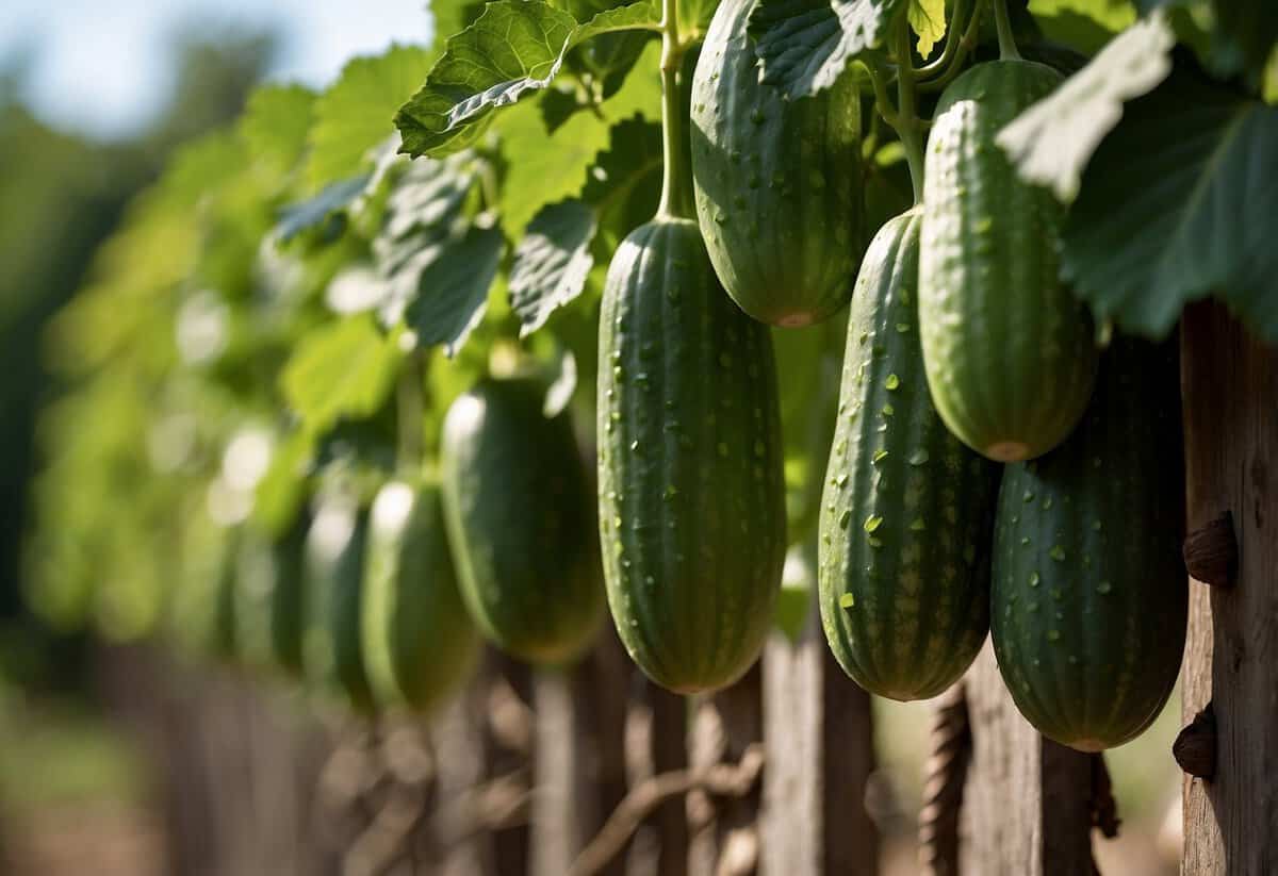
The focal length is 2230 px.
grip width for the hanging cucumber @ (899, 499):
0.049 metres
the hanging cucumber @ (899, 499) depth (from camera):
0.628 metres
longest extent of the hanging cucumber @ (899, 499):
0.135 metres
